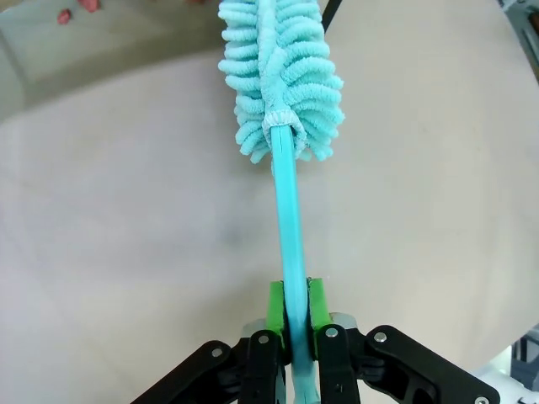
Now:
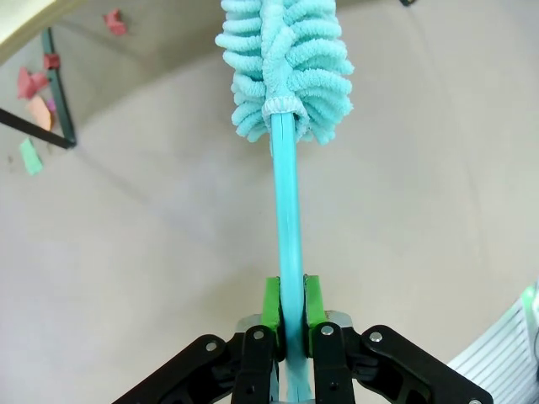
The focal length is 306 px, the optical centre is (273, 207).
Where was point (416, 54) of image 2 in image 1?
hidden
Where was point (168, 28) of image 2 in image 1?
[56, 40]
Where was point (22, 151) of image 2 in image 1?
out of view
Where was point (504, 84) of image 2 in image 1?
[431, 165]
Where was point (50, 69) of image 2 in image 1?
out of view
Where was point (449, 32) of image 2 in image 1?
[366, 85]
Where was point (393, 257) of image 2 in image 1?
[178, 329]
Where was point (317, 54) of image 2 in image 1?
moved
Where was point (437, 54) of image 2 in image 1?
hidden
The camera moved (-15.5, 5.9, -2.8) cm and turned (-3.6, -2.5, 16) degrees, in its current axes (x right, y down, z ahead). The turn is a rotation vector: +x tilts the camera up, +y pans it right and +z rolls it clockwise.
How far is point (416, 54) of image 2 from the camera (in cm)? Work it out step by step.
Same point in image 1: hidden, so can't triangulate
Estimated depth: about 28.5 cm
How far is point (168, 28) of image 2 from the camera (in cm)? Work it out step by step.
Same point in image 1: (56, 40)
Lens distortion: too large to triangulate
Estimated depth: about 25.9 cm
